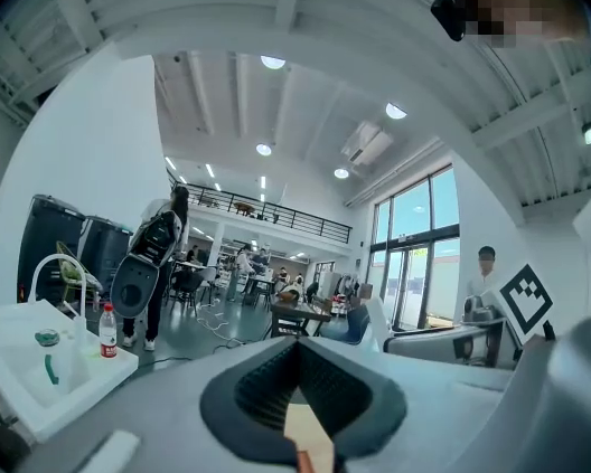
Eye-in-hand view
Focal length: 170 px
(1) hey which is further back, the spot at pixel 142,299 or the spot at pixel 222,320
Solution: the spot at pixel 222,320
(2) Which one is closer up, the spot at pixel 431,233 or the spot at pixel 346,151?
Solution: the spot at pixel 431,233
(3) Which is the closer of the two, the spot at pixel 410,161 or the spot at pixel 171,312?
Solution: the spot at pixel 171,312
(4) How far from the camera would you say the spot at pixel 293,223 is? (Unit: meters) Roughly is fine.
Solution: 6.3 metres
